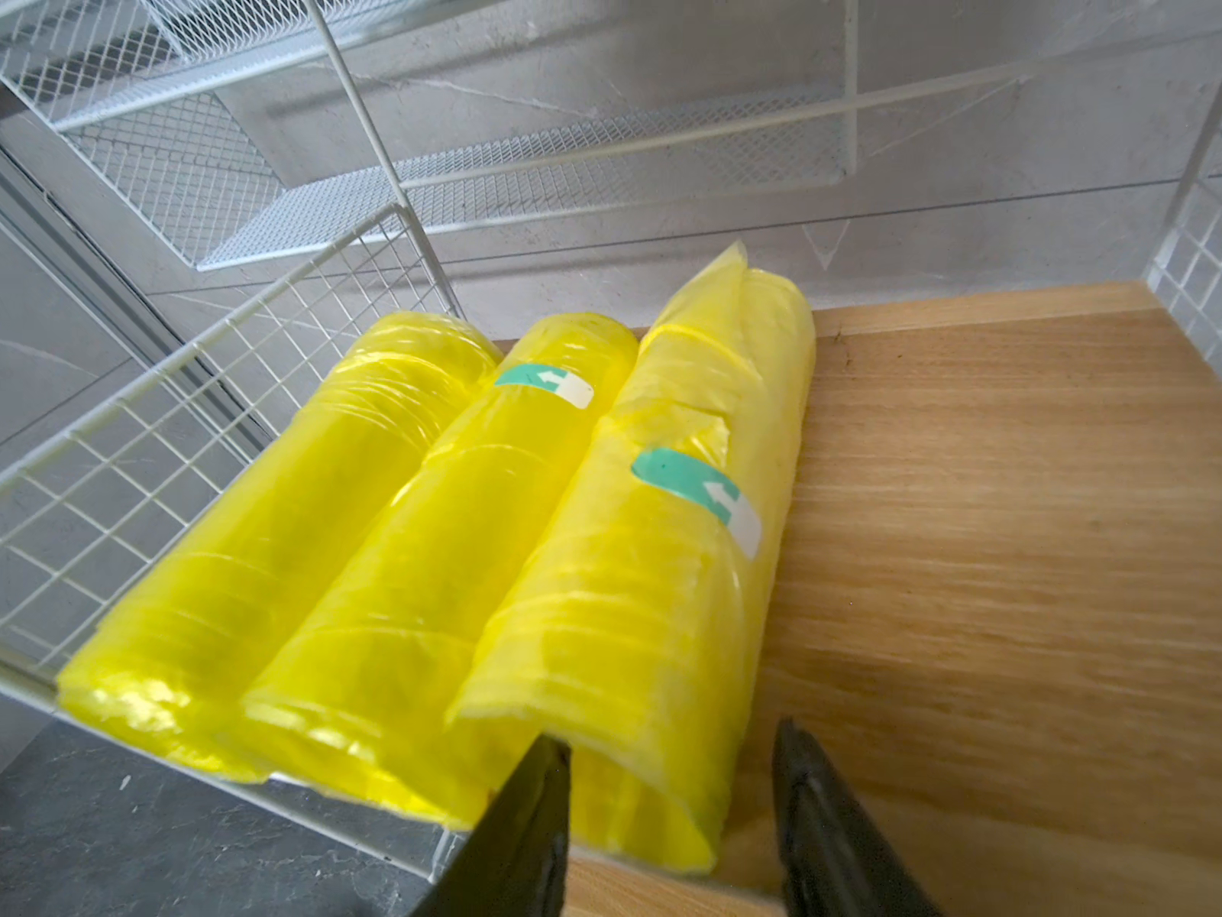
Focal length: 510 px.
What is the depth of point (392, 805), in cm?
10.6
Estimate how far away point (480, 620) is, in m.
0.103
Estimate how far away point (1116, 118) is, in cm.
27.0
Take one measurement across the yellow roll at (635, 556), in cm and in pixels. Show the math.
Actual size ≈ 13.5 cm
Edges: (572, 834), (701, 272)
Size in pixels = √((701 − 572)² + (834 − 272)²) = 577 px
